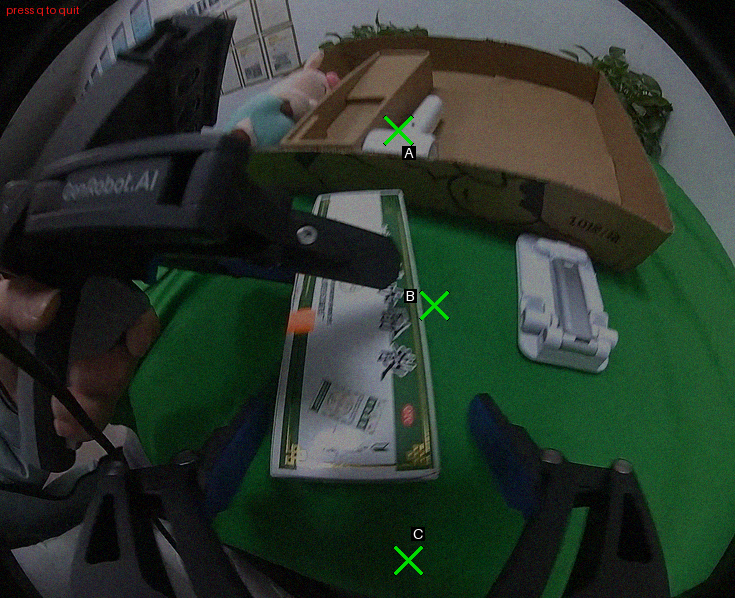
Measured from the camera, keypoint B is 16.5cm away.
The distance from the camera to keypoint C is 9.9cm.
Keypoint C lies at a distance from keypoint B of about 14.4cm.
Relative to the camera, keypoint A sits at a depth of 24.4cm.
